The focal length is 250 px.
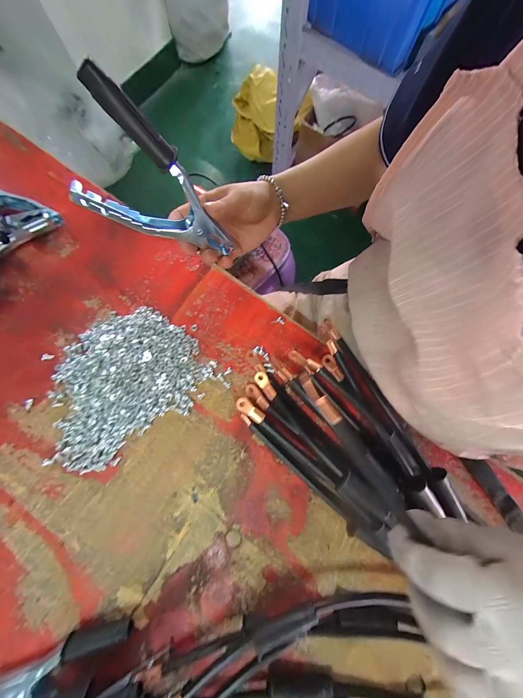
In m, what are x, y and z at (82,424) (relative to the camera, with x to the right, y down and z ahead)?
(-0.211, 0.090, 0.296)

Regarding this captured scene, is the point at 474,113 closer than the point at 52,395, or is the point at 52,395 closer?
the point at 474,113

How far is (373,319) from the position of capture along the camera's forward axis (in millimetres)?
279

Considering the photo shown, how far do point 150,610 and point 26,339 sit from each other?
35.1cm

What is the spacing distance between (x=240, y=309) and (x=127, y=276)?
166 mm

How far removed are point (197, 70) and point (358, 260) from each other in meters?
2.258

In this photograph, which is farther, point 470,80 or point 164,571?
point 164,571

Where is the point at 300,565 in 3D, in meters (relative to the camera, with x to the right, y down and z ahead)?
(0.044, 0.240, 0.277)

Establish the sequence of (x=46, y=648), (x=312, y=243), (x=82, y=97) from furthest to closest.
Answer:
(x=82, y=97) → (x=312, y=243) → (x=46, y=648)

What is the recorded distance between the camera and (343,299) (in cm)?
35.2

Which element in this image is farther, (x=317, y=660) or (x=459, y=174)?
(x=317, y=660)

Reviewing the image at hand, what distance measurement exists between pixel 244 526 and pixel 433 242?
329 mm

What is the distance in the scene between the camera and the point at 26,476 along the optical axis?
291 millimetres

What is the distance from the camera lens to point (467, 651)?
0.133 meters

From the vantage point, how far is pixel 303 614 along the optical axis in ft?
0.778

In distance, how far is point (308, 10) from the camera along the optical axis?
72.6 centimetres

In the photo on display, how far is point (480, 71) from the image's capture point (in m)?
0.132

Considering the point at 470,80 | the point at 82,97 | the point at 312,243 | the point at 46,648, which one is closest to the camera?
the point at 470,80

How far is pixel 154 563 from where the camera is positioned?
27.3 centimetres

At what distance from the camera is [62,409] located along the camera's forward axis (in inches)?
12.10

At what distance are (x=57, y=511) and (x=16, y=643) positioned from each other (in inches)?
4.85

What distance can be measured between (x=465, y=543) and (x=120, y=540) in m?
0.324

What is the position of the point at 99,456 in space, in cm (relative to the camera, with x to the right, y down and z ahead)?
(-18.9, 12.5, 29.1)
